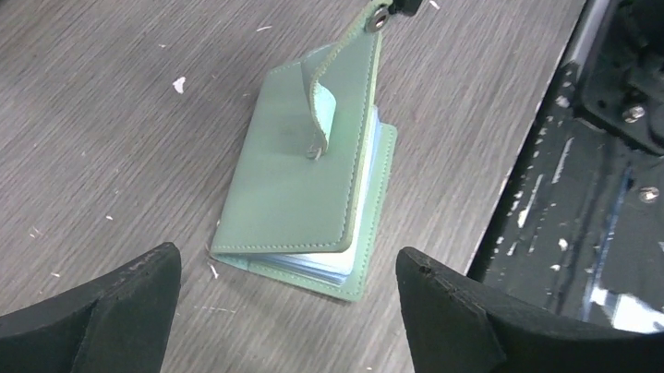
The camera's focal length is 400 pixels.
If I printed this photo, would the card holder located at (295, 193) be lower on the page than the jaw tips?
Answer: No.
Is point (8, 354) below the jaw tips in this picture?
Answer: Yes.
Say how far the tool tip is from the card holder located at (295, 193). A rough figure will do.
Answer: 1in.
